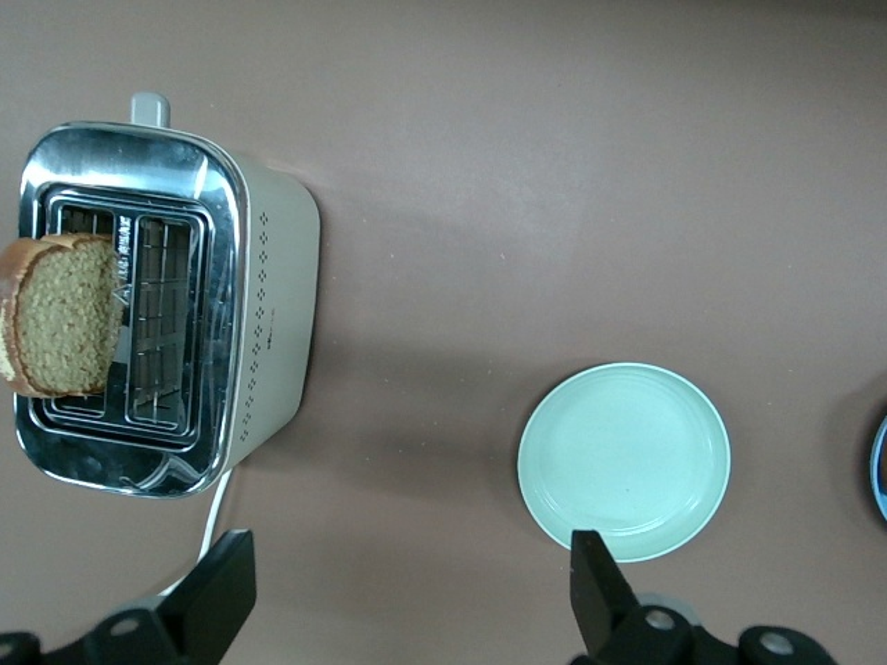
1. Moving the slice so it sits at the blue plate at (624, 456): farther from the camera, or closer to the camera? Format: JSON
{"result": "farther"}
2. Is the blue plate at (624, 456) positioned right of where the gripper is? Format: JSON
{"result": true}
3. Given the toaster, is the slice left or right of it in the image? Format: JSON
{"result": "left"}
